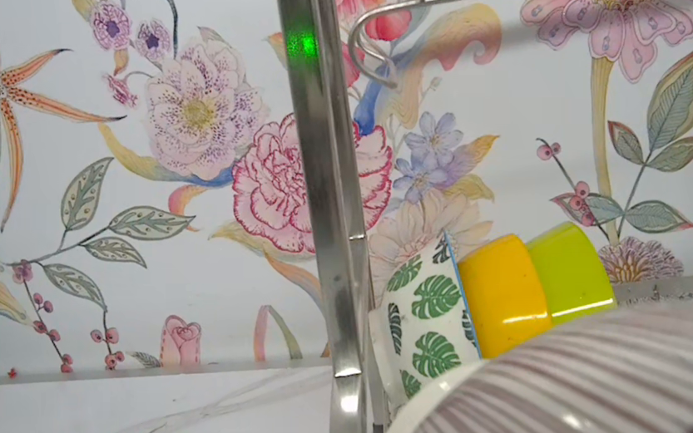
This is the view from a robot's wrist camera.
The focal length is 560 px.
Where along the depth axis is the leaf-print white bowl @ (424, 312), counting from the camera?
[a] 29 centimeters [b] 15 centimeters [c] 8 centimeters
a
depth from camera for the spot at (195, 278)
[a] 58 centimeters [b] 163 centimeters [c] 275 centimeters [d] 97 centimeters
a
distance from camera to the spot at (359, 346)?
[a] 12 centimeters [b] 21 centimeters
b
